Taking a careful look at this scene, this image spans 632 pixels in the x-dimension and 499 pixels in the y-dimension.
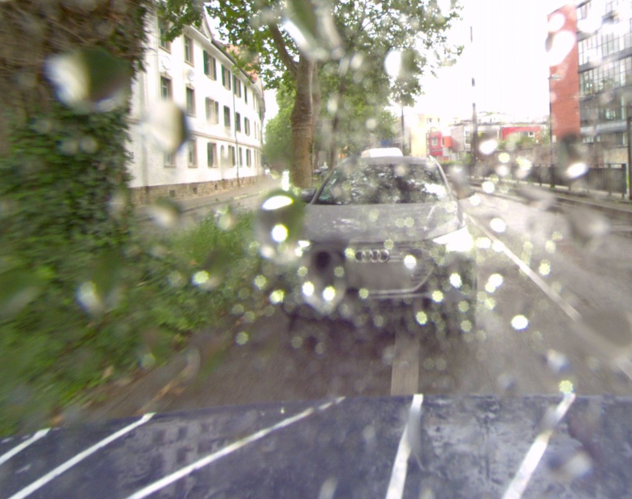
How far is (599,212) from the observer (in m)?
11.1

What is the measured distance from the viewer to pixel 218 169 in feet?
107

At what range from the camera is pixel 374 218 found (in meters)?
4.12

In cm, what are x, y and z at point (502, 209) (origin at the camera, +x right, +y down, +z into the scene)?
(602, -120, 1356)

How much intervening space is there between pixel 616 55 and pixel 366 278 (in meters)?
43.6

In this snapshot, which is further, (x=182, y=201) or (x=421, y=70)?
(x=182, y=201)

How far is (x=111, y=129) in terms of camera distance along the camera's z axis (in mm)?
4154

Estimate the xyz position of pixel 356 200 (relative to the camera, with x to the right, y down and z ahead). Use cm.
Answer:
(57, -67, 617)

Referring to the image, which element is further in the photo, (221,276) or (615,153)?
(615,153)

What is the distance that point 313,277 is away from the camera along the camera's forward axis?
3.75 m

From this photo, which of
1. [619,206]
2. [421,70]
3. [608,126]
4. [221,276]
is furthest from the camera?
[608,126]

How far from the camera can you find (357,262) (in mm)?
3748

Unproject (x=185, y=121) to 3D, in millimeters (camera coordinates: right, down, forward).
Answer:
(-7001, -7241, 26442)

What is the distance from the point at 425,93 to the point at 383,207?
53.9 feet

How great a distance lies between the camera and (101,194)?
411cm

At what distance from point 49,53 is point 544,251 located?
23.3 feet

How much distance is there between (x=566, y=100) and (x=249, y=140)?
33072mm

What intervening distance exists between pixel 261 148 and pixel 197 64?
23.2 metres

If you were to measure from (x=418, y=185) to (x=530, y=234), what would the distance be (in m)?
4.90

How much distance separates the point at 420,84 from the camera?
2041cm

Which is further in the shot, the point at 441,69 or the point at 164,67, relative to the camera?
the point at 164,67

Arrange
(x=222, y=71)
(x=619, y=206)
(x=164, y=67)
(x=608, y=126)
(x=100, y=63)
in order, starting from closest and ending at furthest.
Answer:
1. (x=100, y=63)
2. (x=619, y=206)
3. (x=164, y=67)
4. (x=222, y=71)
5. (x=608, y=126)

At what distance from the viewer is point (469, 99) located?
26507mm
